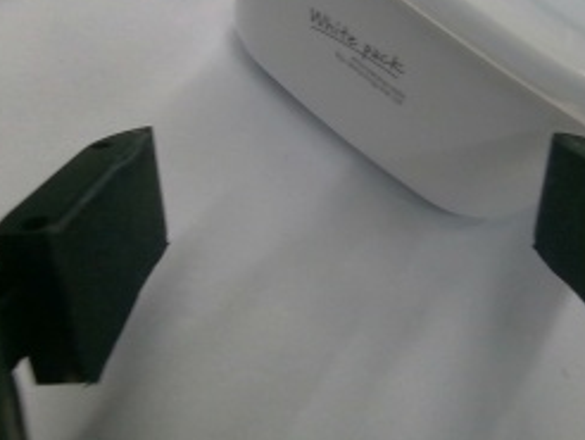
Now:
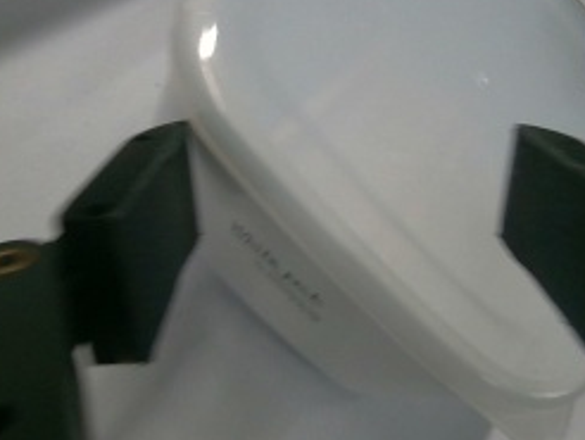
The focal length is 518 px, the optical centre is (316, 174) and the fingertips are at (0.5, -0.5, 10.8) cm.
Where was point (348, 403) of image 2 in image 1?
[457, 232]
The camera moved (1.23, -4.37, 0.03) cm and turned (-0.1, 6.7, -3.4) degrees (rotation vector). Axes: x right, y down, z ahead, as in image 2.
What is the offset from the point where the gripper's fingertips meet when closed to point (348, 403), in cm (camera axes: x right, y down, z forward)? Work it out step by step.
Same point in image 1: (457, 232)
Lens distortion: small
With the camera's turn undone = (457, 232) rotated by (0.1, -6.7, 3.4) degrees = (390, 236)
Disparity in y = 236 - 403 = -167 px
Pixels from centre = 236 - 174 = 62 px
Depth = (focal length × move down - pixels from centre × move ahead) / disparity = (518 × (-4.37) - 62 × 0.03) / (-167) = (-2263.66 - 1.86) / (-167) = -2265.52 / (-167) = 13.6 cm
Right of the camera = (x - centre x) × depth / focal length = (348 - 316) × 13.6 / 518 = 0.8 cm
Down from the camera = (y - centre y) × depth / focal length = (403 - 174) × 13.6 / 518 = 6.0 cm
Offset = (right, down, depth) - fingertips = (0.8, 6.0, 13.6) - (0.5, -0.5, 10.8) = (0.3, 6.5, 2.8) cm
Would closing now pinch that exact spot? no
